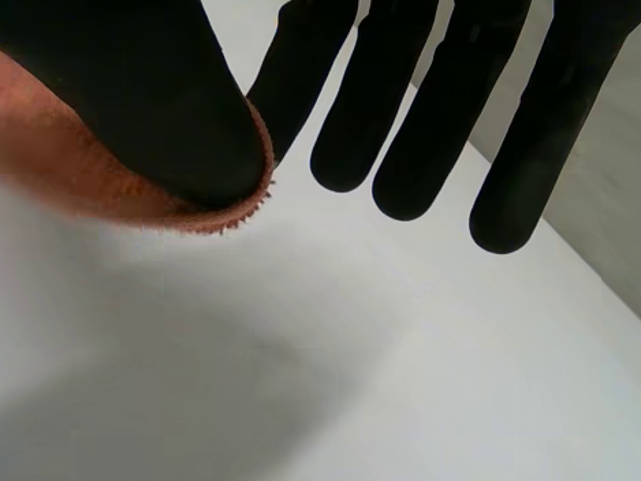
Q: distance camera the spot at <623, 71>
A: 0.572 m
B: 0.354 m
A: A
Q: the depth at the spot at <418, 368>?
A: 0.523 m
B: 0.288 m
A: B
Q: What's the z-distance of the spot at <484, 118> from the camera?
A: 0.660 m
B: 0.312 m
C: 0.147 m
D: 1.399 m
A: A
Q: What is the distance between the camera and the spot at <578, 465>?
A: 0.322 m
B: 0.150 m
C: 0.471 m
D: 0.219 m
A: A
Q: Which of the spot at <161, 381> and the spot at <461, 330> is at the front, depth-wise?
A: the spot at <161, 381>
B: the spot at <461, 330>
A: A
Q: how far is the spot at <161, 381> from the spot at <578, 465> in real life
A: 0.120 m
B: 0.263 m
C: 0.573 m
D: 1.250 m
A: B
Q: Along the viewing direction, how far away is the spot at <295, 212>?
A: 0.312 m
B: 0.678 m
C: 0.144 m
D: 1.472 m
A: A
